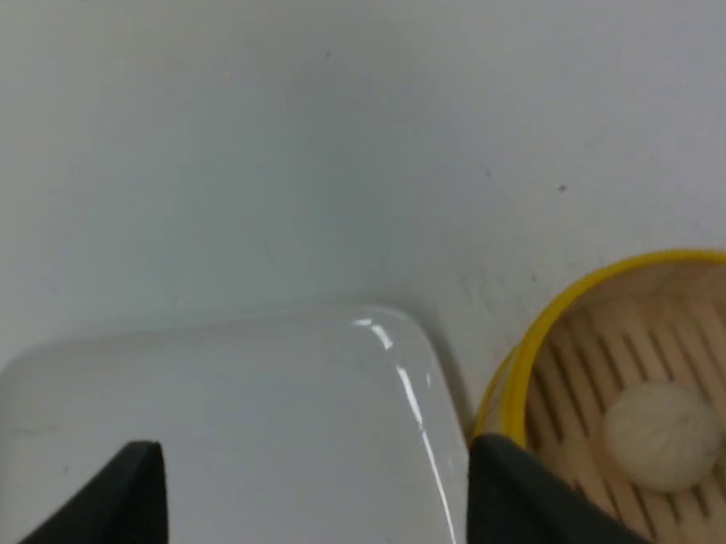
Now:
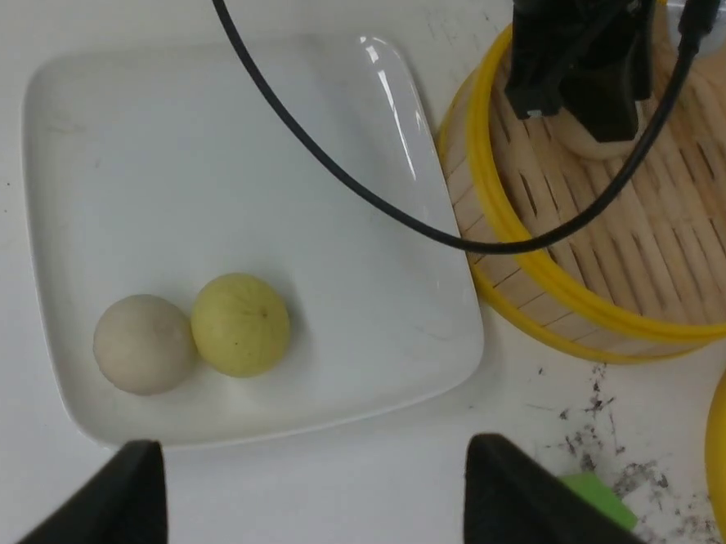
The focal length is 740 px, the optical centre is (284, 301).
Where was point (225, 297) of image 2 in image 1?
out of view
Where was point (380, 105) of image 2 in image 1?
[402, 390]
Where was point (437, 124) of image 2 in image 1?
[474, 412]
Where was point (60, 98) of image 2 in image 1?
[33, 392]
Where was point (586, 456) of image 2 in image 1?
out of view
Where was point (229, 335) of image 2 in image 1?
out of view
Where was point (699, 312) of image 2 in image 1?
out of view
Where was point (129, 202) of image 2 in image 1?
hidden
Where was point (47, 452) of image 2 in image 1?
out of view
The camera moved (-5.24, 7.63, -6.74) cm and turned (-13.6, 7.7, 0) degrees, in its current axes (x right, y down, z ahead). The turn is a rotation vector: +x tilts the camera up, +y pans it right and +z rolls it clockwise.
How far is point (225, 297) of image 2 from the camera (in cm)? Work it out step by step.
Same point in image 1: out of view, so can't triangulate
Estimated depth ≈ 37.9 cm
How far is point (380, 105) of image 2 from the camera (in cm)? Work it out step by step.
Same point in image 1: (402, 390)
Lens distortion: small
With the camera's turn undone = (402, 390) rotated by (13.6, -7.7, 0) degrees = (301, 213)
Shift in y = 213 - 105 = 108 px
Pixels from centre = 213 - 301 = -88 px
Depth = (focal length × move down - pixels from centre × move ahead) / shift = (740 × 7.63 - (-88) × (-6.74)) / 108 = (5646.2 - 593.12) / 108 = 5053.08 / 108 = 46.8 cm
